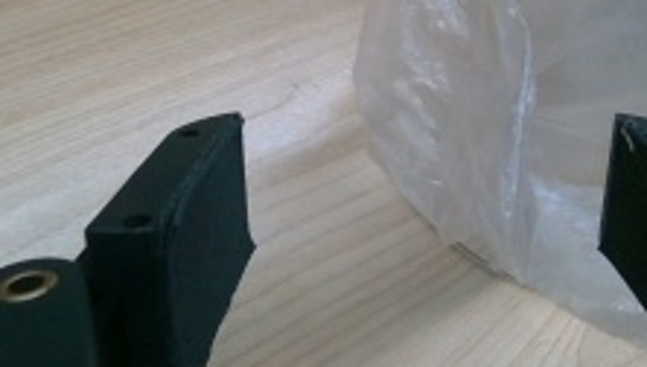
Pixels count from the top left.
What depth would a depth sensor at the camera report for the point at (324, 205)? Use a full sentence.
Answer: The distance between the lens and the point at (324, 205) is 20.7 centimetres.
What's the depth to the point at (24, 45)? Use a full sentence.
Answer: The depth of the point at (24, 45) is 20.3 centimetres.
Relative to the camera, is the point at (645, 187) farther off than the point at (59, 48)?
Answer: Nope.
